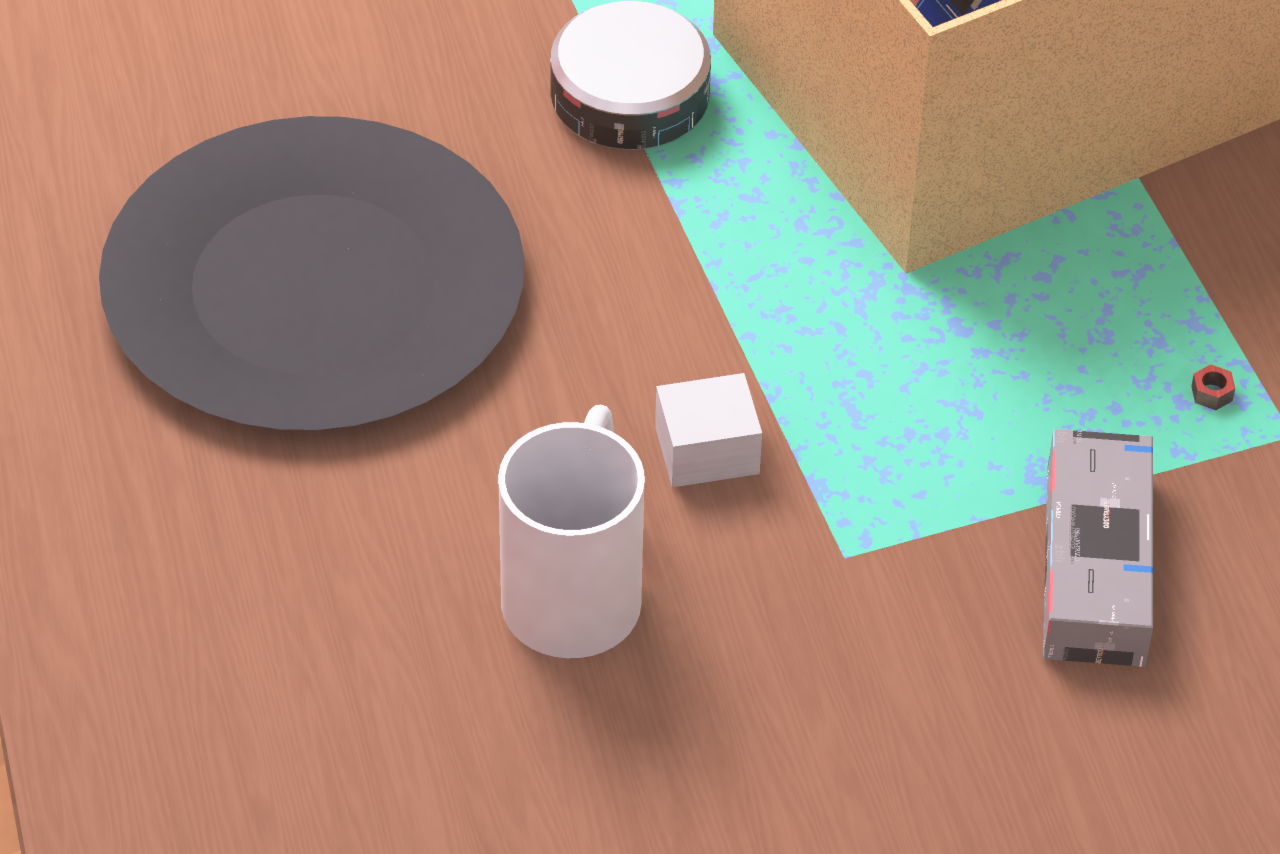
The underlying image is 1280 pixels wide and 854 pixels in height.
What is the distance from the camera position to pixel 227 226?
2.002m

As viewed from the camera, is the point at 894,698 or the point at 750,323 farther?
the point at 750,323

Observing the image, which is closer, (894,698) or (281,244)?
(894,698)

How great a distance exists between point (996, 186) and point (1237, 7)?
15.3 cm

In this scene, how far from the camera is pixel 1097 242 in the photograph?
201.0 cm

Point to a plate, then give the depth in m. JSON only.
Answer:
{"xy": [311, 273], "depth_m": 1.982}

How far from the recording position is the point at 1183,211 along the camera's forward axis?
6.645 feet

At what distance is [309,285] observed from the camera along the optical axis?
77.83 inches

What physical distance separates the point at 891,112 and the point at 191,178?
0.368 metres

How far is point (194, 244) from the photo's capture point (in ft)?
6.533

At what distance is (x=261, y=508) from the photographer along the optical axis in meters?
1.888

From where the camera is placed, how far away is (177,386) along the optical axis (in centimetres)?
191.8

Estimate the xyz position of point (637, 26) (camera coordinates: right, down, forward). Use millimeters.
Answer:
(-1, -213, 2058)

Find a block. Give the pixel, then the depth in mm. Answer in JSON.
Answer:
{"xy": [708, 430], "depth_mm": 1883}

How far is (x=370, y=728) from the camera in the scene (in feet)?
5.920

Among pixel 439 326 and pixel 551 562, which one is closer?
pixel 551 562

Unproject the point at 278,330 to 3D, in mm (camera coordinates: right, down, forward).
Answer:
(-183, -49, 1957)

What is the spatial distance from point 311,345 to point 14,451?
158 millimetres

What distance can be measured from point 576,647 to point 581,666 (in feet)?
0.033
